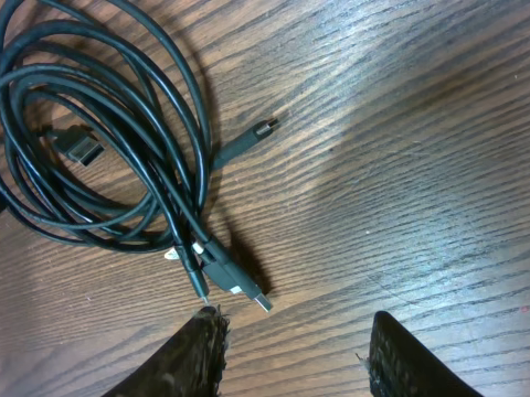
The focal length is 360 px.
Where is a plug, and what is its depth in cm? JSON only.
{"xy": [76, 143], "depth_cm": 17.0}
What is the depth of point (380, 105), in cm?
13.4
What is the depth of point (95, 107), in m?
0.151
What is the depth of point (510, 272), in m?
0.146
